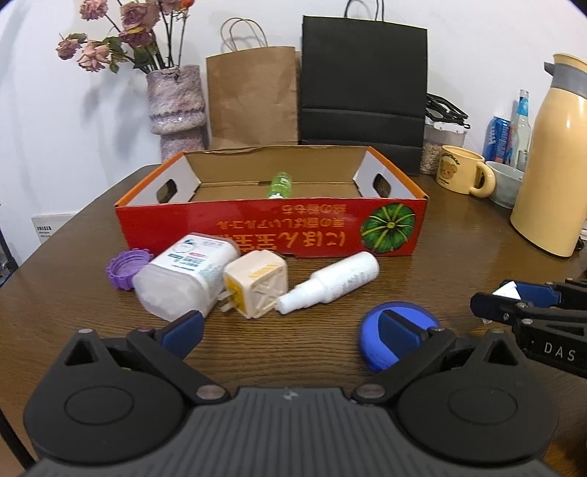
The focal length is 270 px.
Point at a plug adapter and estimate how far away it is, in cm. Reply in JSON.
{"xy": [257, 286], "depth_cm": 20.6}
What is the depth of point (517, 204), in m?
0.340
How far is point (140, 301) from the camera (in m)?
0.213
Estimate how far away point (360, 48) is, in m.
0.417
